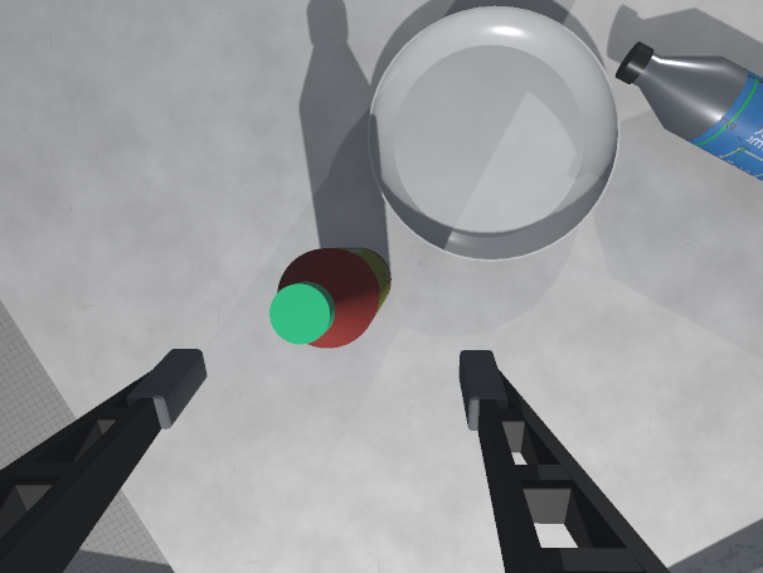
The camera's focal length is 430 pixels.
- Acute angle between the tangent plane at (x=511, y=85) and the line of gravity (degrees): 90
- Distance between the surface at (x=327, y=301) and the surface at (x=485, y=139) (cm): 25.5
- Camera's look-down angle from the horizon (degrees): 83
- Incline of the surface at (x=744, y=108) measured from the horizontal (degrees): 16
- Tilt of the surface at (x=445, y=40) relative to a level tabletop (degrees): 39
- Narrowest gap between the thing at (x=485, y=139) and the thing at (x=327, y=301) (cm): 3.6
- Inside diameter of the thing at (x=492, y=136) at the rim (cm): 21.4
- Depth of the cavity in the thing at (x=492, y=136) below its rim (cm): 2.3
